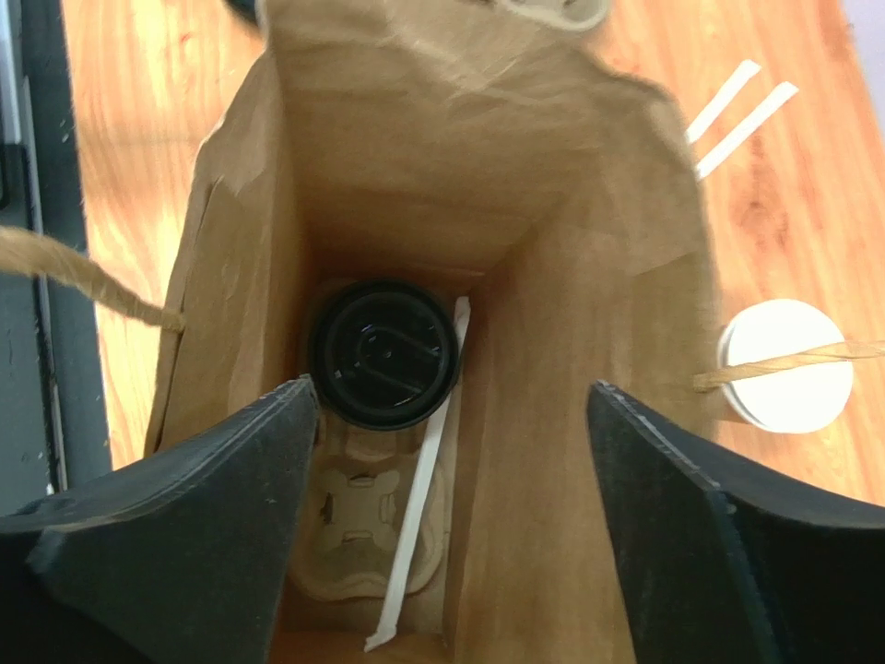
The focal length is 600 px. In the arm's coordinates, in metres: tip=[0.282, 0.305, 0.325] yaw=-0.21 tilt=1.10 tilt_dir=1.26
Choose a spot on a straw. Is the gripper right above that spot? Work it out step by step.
Straw: pixel (407, 533)
Where the gripper would land: (387, 430)
Offset right in the picture ≈ 0.023 m
Offset up in the picture ≈ -0.068 m
Picture right, in the arm's axes = (cos(yaw), sin(yaw)) = (cos(-0.21), sin(-0.21)) = (0.978, -0.208)
Picture up, in the arm's axes = (-sin(yaw), cos(yaw)) = (0.208, 0.978)
Move = offset right × picture right + offset up × picture up = 0.023 × (0.978, -0.208) + (-0.068) × (0.208, 0.978) = (0.008, -0.071) m
New position = tip + move = (0.282, 0.305) + (0.008, -0.071) = (0.290, 0.234) m
Length of the move = √(0.008² + (-0.071)²) = 0.071 m
Lined up (within 0.02 m)? 0.071 ≥ 0.02, so no
